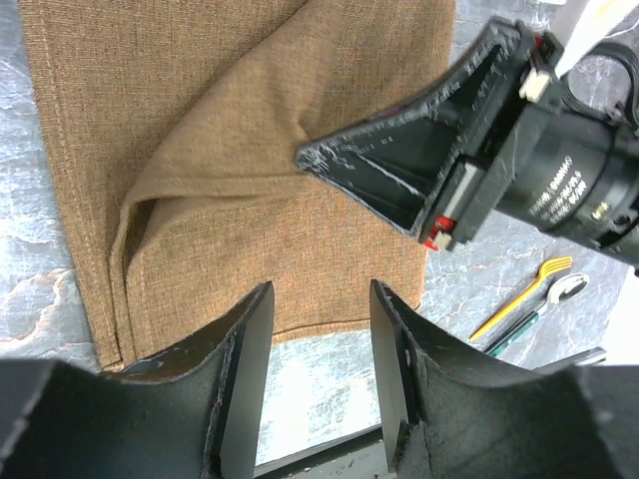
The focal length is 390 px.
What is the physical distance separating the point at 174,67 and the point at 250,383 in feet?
0.56

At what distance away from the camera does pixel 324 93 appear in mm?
240

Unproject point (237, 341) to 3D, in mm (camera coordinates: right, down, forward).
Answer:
(-20, 23, 89)

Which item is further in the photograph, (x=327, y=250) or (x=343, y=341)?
(x=343, y=341)

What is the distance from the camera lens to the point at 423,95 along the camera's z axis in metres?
0.17

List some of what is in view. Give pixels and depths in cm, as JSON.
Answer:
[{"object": "napkin", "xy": [221, 120], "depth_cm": 20.9}]

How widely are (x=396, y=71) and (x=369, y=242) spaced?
12.0 centimetres

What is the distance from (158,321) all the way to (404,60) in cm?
22.8

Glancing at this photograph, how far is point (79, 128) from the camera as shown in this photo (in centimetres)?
18.3

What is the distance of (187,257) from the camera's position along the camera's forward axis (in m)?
0.23

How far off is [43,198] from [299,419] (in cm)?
24.8

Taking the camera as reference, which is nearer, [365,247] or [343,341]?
[365,247]

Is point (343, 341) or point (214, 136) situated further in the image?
point (343, 341)

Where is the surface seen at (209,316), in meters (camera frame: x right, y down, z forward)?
(-0.074, 0.049, 0.251)

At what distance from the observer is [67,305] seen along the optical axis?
0.20 metres

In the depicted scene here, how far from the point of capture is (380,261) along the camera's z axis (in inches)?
11.77

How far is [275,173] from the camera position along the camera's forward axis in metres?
0.23

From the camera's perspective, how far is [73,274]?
20.1 cm
